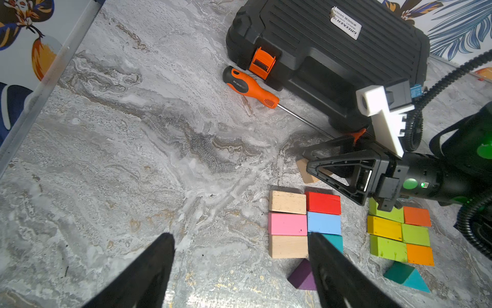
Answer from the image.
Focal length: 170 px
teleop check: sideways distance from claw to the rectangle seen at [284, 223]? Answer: 2.6 inches to the right
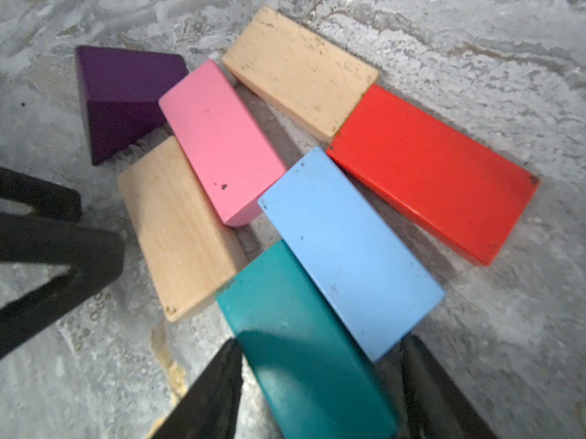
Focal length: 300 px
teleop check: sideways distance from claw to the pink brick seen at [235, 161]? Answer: 1.3 inches to the left
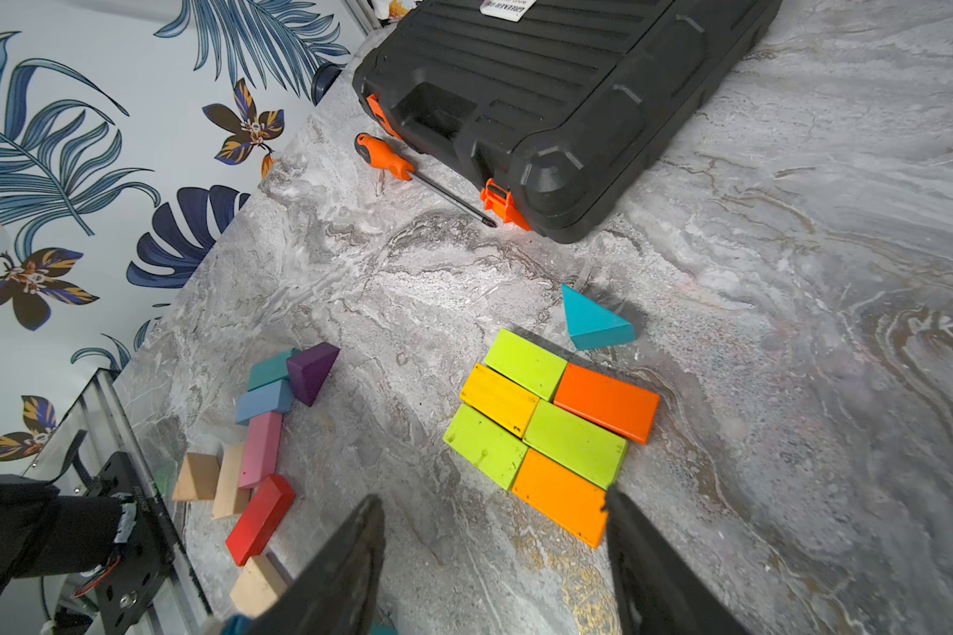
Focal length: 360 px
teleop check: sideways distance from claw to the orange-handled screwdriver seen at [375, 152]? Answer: 6.0 inches to the left
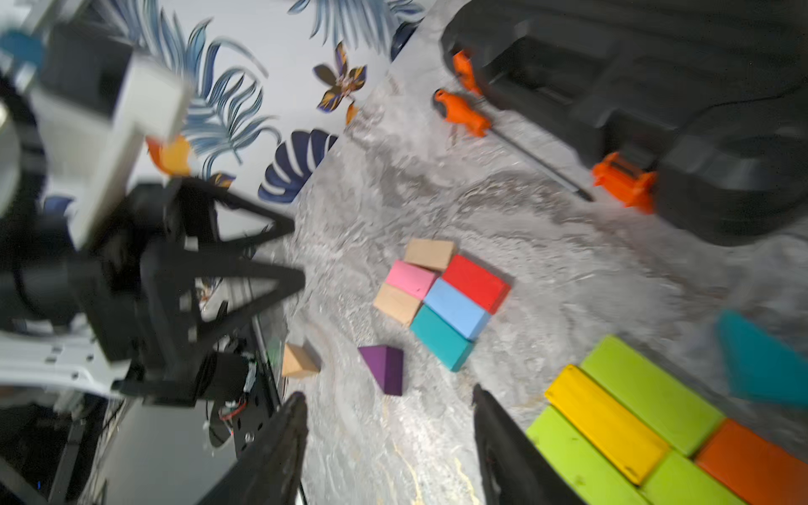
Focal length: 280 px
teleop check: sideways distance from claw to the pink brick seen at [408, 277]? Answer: 0.6 inches to the right
